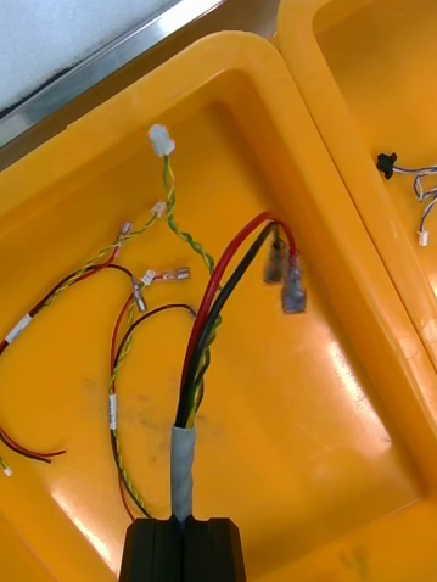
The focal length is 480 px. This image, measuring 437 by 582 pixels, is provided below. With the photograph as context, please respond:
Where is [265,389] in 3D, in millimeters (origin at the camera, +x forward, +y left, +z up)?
(311, -30, -63)

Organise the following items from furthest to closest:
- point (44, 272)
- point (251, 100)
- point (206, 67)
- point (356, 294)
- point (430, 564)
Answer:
point (430, 564) → point (44, 272) → point (356, 294) → point (251, 100) → point (206, 67)

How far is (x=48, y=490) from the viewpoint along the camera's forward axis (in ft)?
1.03

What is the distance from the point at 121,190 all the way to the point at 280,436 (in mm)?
188

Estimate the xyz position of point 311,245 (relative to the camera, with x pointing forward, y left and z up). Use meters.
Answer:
(0.274, -0.051, 0.025)

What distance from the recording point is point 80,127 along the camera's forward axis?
0.659ft

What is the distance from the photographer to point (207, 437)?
1.037 ft

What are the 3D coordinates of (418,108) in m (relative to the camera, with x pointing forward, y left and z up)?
(0.277, -0.111, 0.102)

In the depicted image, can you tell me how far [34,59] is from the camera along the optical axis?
0.807ft

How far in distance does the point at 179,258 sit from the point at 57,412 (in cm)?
12.7

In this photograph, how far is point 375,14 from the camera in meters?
0.26

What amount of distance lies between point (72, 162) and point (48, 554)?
0.28 metres

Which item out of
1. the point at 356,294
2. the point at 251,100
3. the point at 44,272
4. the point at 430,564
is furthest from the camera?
the point at 430,564

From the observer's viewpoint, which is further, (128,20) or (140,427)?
(140,427)

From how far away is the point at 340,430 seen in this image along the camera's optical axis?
0.33 m

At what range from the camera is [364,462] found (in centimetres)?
33.3

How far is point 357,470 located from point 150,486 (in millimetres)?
142

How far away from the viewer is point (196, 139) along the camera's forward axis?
26.9cm

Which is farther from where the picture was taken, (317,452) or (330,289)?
(317,452)

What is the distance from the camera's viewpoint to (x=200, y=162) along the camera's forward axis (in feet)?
0.89

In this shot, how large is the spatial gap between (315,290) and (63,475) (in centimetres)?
20.5

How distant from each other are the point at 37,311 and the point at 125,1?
17.5cm
